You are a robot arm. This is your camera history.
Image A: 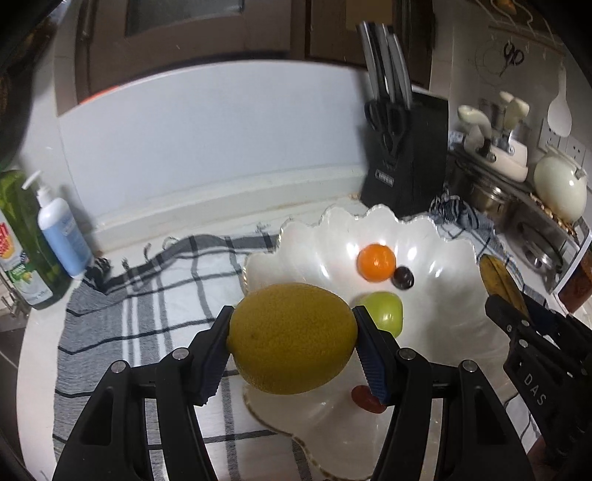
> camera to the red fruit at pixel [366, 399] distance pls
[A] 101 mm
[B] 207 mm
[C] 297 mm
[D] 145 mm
D
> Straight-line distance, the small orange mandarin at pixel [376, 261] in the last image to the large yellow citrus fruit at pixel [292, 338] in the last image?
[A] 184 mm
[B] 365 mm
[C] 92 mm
A
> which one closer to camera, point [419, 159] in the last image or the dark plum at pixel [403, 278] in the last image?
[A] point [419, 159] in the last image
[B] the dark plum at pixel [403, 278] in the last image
B
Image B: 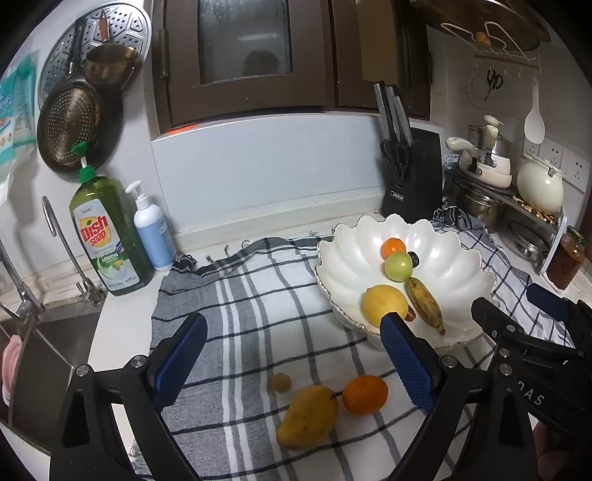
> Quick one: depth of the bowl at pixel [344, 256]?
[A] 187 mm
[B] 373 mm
B
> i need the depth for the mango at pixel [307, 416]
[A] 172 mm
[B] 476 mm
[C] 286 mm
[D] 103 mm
A
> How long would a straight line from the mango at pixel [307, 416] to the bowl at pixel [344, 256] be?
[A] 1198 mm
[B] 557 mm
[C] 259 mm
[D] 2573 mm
C
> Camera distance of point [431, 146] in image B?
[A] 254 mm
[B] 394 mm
B
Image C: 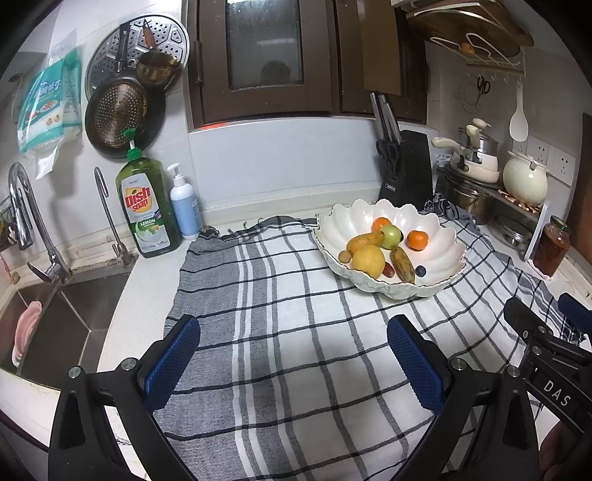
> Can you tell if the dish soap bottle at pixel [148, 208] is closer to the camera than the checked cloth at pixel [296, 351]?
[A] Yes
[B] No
B
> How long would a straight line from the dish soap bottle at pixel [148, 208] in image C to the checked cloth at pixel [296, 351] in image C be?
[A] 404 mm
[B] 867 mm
A
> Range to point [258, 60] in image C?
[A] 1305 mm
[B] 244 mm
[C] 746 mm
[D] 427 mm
D
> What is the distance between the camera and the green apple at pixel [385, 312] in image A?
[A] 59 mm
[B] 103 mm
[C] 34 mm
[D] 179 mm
D
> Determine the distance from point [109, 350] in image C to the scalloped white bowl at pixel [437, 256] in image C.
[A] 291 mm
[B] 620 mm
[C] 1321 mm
B
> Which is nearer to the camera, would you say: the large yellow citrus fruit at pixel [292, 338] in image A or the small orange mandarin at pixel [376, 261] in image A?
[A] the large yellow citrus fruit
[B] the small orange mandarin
A
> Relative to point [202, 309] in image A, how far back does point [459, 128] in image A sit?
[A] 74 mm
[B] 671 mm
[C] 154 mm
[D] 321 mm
C
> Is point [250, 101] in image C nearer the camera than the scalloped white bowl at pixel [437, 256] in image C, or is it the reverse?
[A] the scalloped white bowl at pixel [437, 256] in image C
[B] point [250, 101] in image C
A
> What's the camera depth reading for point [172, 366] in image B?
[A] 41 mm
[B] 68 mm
B
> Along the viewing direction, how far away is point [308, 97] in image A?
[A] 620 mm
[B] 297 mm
B
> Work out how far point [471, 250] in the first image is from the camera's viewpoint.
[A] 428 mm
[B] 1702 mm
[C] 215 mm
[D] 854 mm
C
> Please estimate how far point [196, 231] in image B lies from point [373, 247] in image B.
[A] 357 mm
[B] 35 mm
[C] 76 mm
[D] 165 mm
A
